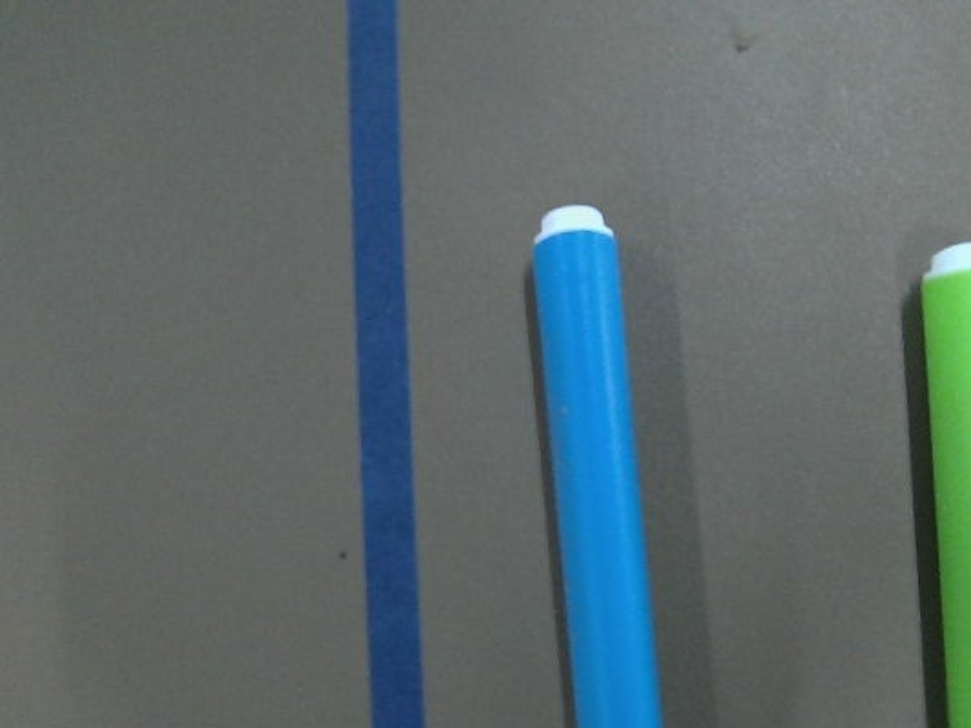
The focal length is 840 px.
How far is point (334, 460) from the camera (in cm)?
16.2
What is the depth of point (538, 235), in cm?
16.5
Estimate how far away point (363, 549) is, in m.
0.161
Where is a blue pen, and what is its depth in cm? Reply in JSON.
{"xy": [574, 253], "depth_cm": 15.2}
